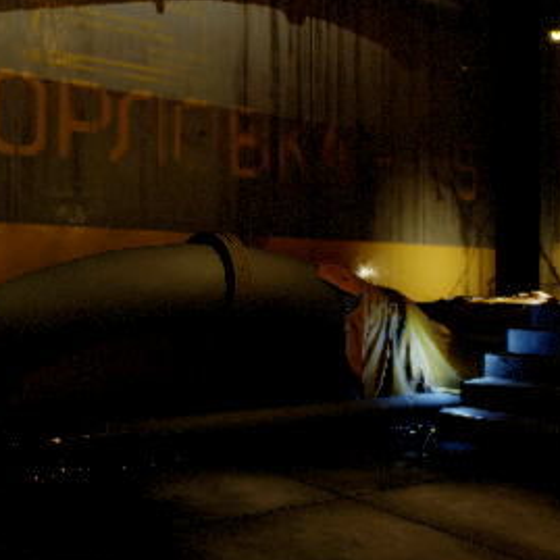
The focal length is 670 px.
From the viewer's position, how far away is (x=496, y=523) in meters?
3.98

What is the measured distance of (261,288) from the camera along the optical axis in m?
6.16

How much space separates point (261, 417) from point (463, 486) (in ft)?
5.26

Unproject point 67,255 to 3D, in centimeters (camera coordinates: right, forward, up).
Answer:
(-208, 622, 24)

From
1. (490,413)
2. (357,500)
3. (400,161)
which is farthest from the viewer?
(400,161)

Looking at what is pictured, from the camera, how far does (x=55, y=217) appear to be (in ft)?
20.2

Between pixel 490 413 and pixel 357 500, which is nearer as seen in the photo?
pixel 357 500

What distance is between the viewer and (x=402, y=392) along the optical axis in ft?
23.5

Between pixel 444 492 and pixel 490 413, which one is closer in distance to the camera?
pixel 444 492

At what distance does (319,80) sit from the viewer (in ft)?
27.4

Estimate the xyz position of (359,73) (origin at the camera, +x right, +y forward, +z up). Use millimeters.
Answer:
(893, 8762, 2549)

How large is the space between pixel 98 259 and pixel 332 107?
4.22m

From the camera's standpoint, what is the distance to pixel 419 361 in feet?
24.1

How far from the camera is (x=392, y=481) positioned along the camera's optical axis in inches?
187

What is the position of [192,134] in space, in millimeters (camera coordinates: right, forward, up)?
(-977, 7179, 1562)

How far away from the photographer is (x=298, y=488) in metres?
4.46

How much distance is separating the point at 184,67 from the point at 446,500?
499cm

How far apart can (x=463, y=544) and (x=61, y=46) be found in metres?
5.39

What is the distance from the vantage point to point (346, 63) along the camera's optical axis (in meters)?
8.63

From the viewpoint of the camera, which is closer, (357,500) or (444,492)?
(357,500)

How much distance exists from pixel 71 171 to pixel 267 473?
136 inches

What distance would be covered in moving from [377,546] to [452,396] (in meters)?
3.80

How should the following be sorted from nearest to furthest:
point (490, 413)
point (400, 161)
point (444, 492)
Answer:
point (444, 492) → point (490, 413) → point (400, 161)
